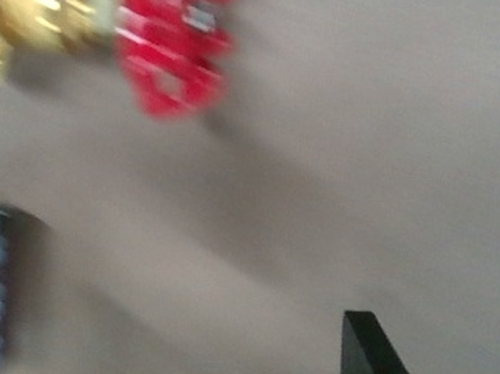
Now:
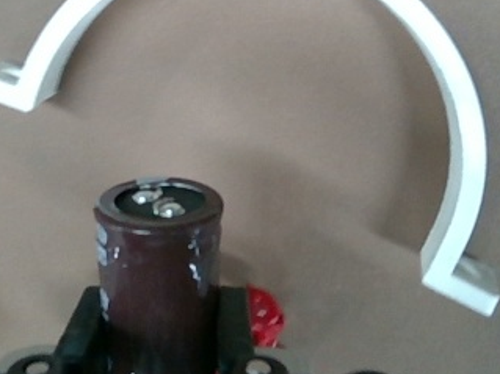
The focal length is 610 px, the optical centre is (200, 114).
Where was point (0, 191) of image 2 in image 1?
out of view
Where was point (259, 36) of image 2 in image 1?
out of view
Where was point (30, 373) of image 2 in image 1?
on the gripper
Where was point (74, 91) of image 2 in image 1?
out of view
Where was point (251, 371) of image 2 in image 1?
on the gripper
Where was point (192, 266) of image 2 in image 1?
moved
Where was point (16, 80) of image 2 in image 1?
out of view
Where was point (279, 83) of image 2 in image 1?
out of view
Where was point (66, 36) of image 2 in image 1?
out of view
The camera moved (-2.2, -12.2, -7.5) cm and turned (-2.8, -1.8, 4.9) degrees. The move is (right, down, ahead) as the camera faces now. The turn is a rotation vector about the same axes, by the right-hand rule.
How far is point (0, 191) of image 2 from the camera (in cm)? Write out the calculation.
Same point in image 1: out of view, so can't triangulate
Depth by eye ~ 25.3 cm
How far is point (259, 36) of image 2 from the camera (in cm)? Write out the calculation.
Same point in image 1: out of view, so can't triangulate
Depth by eye ~ 21.9 cm
